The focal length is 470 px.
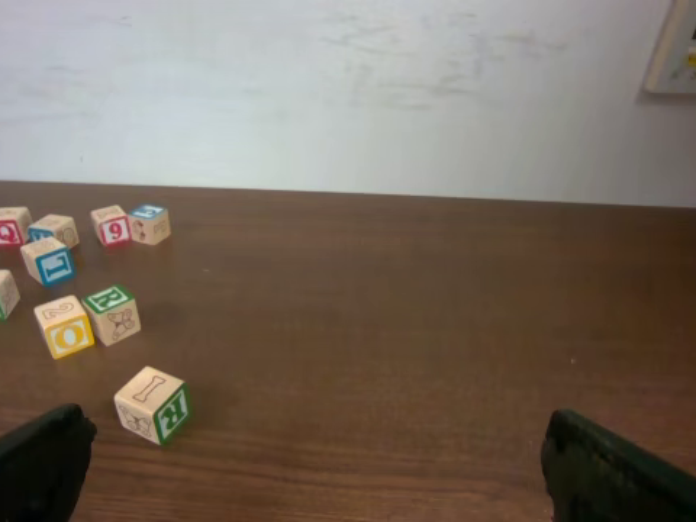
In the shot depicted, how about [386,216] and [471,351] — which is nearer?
[471,351]

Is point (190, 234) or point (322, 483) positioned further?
point (190, 234)

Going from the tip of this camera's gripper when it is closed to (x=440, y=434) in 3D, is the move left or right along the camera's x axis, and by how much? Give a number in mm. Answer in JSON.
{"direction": "right", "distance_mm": 65}

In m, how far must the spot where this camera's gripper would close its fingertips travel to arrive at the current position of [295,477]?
0.20

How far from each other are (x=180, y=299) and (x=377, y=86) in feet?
1.11

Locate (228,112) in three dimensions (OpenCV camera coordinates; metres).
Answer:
(-0.148, -0.183, 0.569)

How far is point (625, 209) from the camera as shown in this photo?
62.4 centimetres

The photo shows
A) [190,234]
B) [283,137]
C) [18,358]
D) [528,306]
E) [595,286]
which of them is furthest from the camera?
[283,137]

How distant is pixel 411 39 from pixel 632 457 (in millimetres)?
537

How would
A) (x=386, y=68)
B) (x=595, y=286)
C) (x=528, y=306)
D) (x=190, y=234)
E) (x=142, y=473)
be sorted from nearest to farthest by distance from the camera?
(x=142, y=473)
(x=528, y=306)
(x=595, y=286)
(x=190, y=234)
(x=386, y=68)

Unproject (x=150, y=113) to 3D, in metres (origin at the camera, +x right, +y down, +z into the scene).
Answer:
(-0.247, -0.184, 0.568)

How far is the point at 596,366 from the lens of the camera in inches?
14.43

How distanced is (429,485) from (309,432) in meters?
0.08

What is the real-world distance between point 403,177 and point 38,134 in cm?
47.8

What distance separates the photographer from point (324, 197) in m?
0.61

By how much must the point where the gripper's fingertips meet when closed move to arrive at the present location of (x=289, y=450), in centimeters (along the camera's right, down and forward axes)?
(-2.8, 8.0, 18.8)

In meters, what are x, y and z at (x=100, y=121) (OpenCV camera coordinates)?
(-0.313, -0.177, 0.571)

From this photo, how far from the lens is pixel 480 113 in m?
0.58

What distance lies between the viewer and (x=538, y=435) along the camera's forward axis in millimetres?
306

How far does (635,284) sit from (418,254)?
207 millimetres

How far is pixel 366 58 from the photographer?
0.54 metres

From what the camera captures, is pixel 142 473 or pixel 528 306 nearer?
pixel 142 473

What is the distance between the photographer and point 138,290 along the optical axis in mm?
411

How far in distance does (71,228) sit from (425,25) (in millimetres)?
437

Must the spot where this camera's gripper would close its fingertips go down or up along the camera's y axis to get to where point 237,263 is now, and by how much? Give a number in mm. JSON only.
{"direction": "up", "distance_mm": 32}

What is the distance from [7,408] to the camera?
0.953 feet

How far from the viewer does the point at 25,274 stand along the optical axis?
0.42 meters
